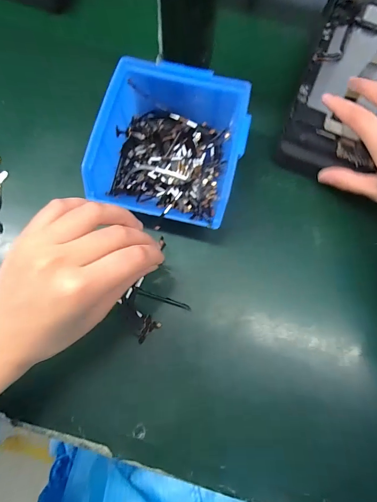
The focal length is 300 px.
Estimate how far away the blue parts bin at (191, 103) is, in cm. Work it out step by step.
Edges: (186, 66), (145, 214)
Real size ≈ 14.4 cm
Size in pixels = sqrt((186 - 145)^2 + (214 - 66)^2) = 154 px
Distance from the camera = focal length * real size / size in pixels = 300 * 14.4 / 154 = 28.1 cm
